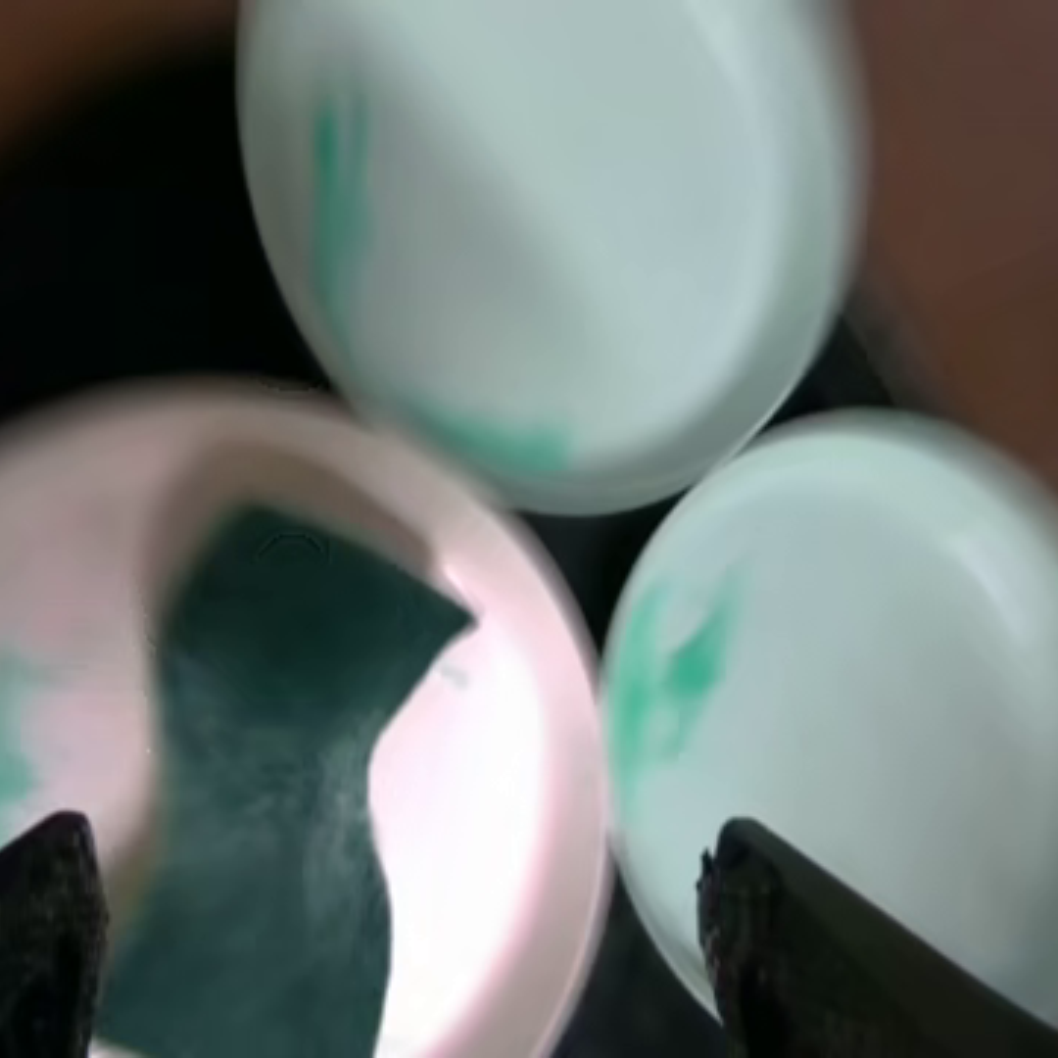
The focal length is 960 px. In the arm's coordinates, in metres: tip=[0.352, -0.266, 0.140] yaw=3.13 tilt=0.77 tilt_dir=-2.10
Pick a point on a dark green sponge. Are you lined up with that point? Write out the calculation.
Dark green sponge: pixel (310, 630)
Where the gripper would land if lowered vertically: (159, 787)
Offset right in the image: about 0.029 m
Offset up in the image: about 0.033 m
Image right, in the arm's axes = (cos(yaw), sin(yaw)) = (cos(3.13), sin(3.13)) = (-1.000, 0.012)
Image up, in the arm's axes = (-sin(yaw), cos(yaw)) = (-0.012, -1.000)
Move = offset right * image right + offset up * image up = 0.029 * (-1.000, 0.012) + 0.033 * (-0.012, -1.000) = (-0.029, -0.033) m
Goal = tip + move = (0.352, -0.266) + (-0.029, -0.033) = (0.323, -0.299) m
Length of the move = sqrt((-0.029)^2 + (-0.033)^2) = 0.044 m
Lined up (within 0.02 m)? 0.044 >= 0.02, so no
